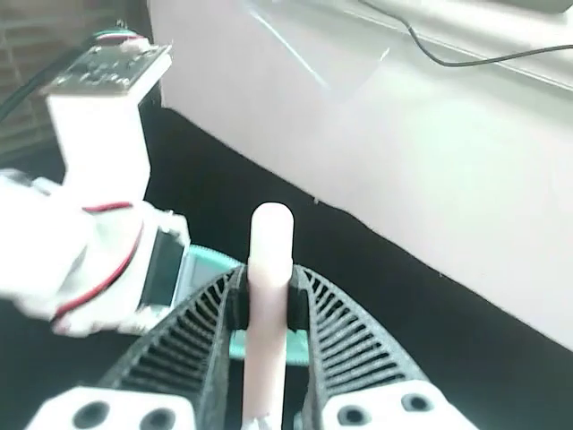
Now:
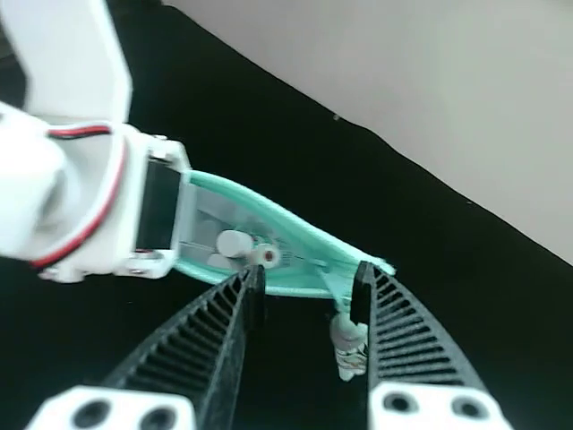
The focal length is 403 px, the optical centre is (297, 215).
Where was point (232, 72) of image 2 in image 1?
[221, 162]
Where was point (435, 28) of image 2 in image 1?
[394, 125]
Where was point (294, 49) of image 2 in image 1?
[276, 143]
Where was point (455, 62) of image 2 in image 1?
[413, 152]
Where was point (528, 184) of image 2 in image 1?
[489, 257]
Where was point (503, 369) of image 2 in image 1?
out of view
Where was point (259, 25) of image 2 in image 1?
[246, 124]
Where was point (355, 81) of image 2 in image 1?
[331, 170]
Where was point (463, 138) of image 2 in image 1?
[427, 217]
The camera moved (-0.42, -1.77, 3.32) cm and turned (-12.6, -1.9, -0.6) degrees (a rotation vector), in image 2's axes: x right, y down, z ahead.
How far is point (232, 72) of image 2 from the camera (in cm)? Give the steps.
Match in image 1: (221, 162)
Lens distortion: small
Corrected for the turn = (221, 162) rotated by (12.6, 1.9, 0.6) degrees = (232, 67)
Parallax in y = 67 - 72 = -5 px, too small to triangulate
Estimated depth ~ 53.2 cm
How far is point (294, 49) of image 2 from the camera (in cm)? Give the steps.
Match in image 1: (276, 143)
Lens distortion: small
Corrected for the turn = (276, 143) rotated by (12.6, 1.9, 0.6) degrees = (290, 46)
Parallax in x = 290 - 294 = -4 px, too small to triangulate
Estimated depth ~ 49.0 cm
